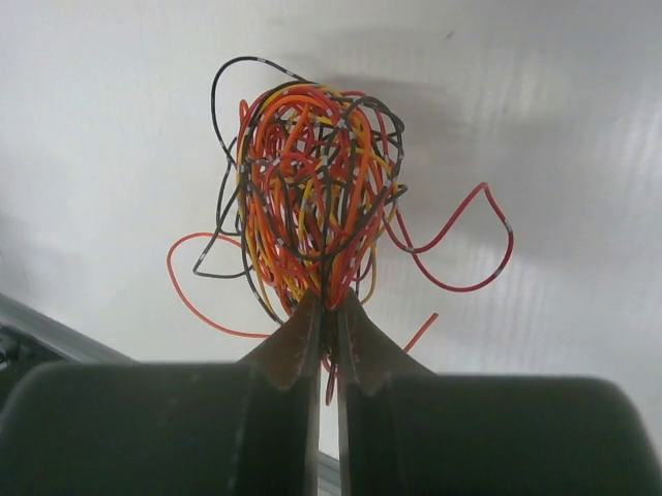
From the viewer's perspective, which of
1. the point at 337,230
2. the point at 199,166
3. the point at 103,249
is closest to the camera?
the point at 337,230

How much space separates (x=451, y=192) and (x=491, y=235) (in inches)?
1.06

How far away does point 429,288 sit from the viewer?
0.699 ft

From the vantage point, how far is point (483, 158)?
0.182m

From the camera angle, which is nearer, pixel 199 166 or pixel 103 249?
pixel 199 166

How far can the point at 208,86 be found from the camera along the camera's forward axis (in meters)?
0.240

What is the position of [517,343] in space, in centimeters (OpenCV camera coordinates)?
(8.9, 4.9, 20.1)

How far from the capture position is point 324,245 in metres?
0.131

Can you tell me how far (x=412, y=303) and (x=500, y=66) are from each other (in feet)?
0.392

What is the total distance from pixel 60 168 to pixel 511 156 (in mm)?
342

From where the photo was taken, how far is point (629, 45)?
0.149 metres

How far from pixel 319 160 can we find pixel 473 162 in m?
0.079

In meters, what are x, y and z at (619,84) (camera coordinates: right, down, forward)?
(0.104, -0.059, 0.153)

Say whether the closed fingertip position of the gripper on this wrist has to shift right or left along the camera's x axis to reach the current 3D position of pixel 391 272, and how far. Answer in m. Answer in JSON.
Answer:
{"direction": "right", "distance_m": 0.030}

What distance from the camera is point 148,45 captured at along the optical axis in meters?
0.252

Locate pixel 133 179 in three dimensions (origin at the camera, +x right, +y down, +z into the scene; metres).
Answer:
(-0.147, -0.047, 0.295)

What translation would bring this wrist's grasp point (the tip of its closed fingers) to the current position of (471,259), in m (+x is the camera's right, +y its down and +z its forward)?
(0.066, -0.010, 0.049)

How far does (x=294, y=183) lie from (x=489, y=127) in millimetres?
92

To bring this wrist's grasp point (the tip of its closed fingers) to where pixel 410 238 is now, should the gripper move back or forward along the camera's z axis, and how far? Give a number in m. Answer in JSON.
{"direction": "forward", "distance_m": 0.060}

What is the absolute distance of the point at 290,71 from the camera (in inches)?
8.39

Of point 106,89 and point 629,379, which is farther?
point 106,89

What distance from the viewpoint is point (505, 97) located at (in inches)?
6.74

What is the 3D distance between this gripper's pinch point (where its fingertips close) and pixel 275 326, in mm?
136

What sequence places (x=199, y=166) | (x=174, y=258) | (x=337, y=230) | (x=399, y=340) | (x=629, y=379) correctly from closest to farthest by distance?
(x=337, y=230) → (x=629, y=379) → (x=399, y=340) → (x=199, y=166) → (x=174, y=258)

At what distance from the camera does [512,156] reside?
0.176m

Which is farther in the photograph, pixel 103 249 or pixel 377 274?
pixel 103 249

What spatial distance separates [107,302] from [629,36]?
40.0 cm
